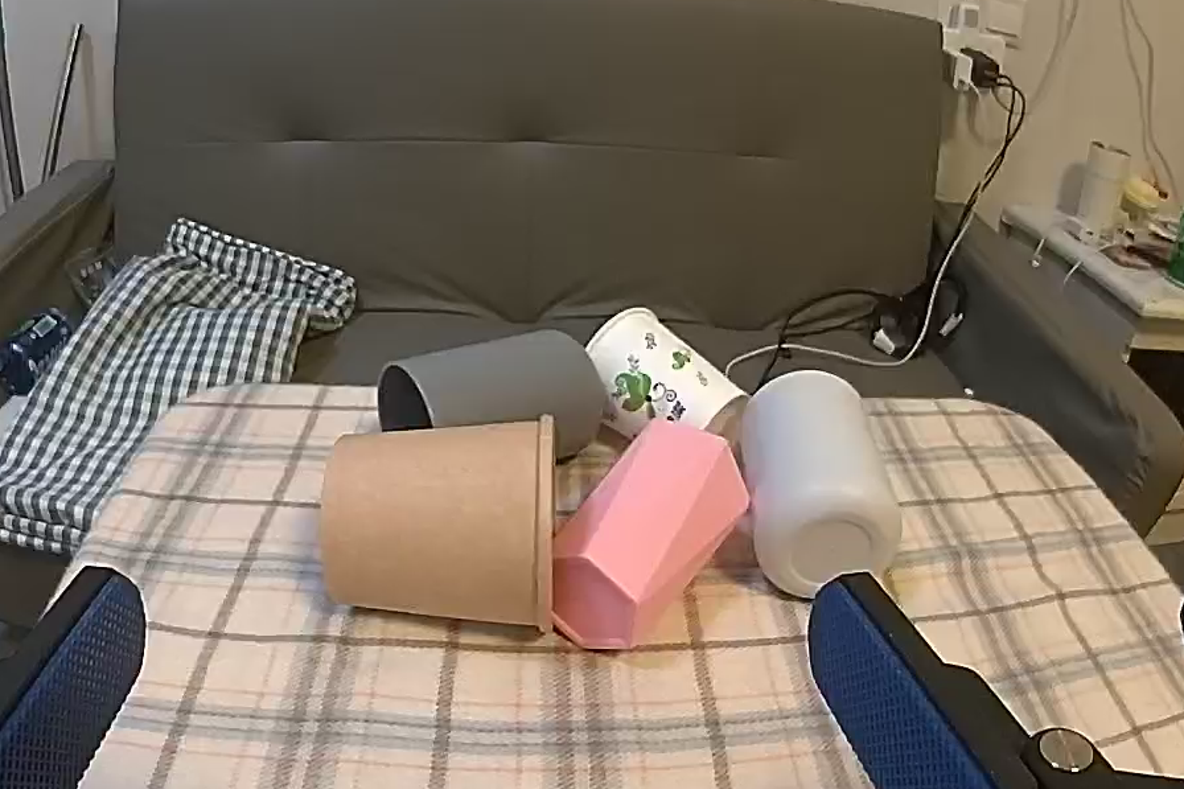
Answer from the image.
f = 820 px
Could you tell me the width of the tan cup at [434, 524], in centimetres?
It measures about 8.9 centimetres.

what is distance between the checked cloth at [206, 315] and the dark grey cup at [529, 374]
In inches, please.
The distance is about 23.7 inches.

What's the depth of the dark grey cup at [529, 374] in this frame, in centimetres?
I'd say 40.4 centimetres.

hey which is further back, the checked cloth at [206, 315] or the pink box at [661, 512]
The checked cloth is more distant.

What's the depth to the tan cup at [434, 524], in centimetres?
The camera is 29.6 centimetres from the tan cup at [434, 524].

